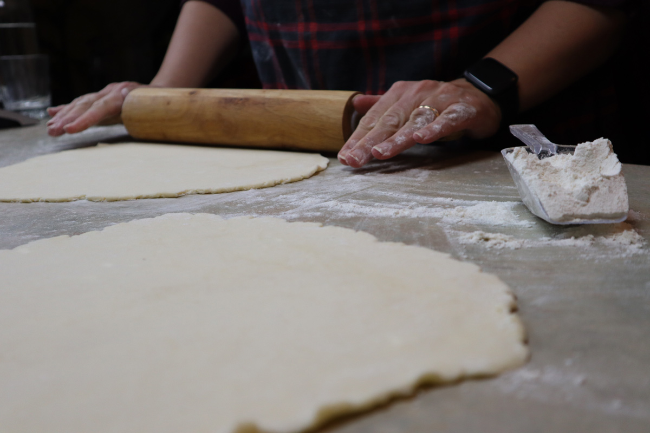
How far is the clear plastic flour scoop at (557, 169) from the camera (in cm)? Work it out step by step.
Edge pixels: (511, 174), (623, 175)
Physical size: about 9.3 cm
Size in pixels = sqrt((623 - 511)^2 + (175 - 174)^2) = 112 px
Focal length: about 760 px
Depth = focal length * physical size / size in pixels = 760 * 9.3 / 112 = 63.1 cm
